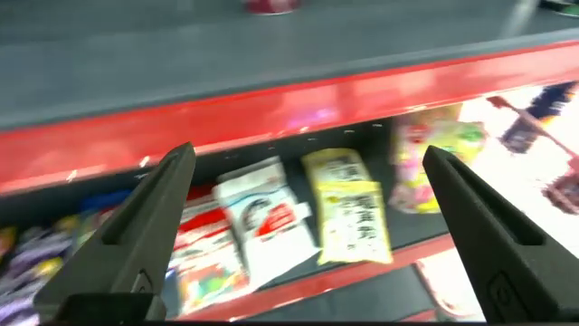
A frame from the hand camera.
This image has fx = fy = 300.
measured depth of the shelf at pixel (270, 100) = 23 centimeters
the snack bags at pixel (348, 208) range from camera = 61 centimeters
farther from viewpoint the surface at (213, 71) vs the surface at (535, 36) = The surface at (535, 36)
